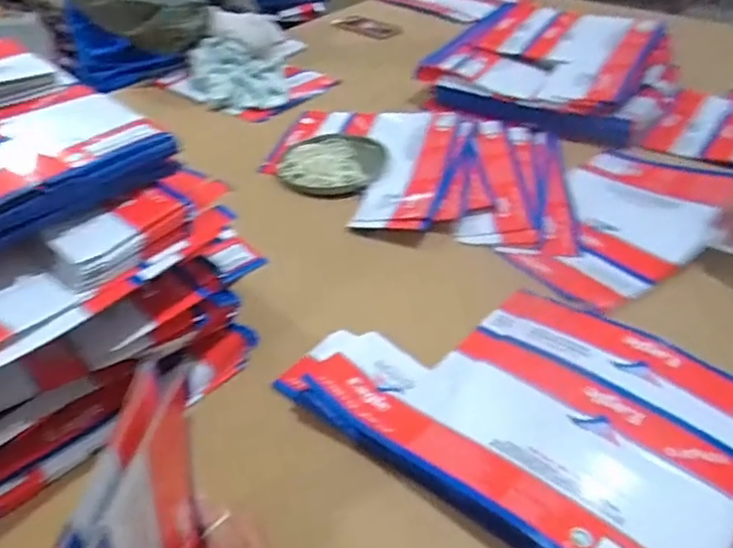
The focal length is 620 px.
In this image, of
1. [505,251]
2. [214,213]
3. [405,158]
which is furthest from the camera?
[405,158]

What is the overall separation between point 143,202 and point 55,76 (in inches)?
9.01

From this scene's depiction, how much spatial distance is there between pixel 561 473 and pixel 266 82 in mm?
903

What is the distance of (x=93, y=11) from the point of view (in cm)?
117.7

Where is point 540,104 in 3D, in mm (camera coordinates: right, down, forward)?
(286, -278, 1045)

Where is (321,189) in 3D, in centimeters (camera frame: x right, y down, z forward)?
(-6.6, -12.2, 90.1)

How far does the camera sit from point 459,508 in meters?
0.497

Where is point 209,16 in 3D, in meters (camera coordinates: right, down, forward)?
(-0.302, -0.493, 1.199)

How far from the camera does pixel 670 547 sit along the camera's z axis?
512 mm

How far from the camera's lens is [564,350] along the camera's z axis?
2.073 feet

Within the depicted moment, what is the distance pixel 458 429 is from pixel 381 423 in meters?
0.069

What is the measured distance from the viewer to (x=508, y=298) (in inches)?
28.59

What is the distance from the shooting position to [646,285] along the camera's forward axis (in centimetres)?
70.0

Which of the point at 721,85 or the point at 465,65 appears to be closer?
the point at 465,65

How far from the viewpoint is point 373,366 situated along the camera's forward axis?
0.608 metres

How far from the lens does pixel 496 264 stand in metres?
0.760

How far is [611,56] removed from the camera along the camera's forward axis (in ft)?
3.567

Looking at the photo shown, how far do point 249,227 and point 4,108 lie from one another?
0.350 metres

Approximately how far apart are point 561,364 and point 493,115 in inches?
23.38

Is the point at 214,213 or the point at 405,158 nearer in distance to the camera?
the point at 214,213

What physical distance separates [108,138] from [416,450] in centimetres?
37.1

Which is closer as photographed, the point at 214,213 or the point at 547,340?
the point at 214,213

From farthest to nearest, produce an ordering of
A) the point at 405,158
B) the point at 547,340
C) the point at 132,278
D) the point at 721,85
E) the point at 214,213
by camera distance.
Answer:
the point at 721,85
the point at 405,158
the point at 547,340
the point at 214,213
the point at 132,278
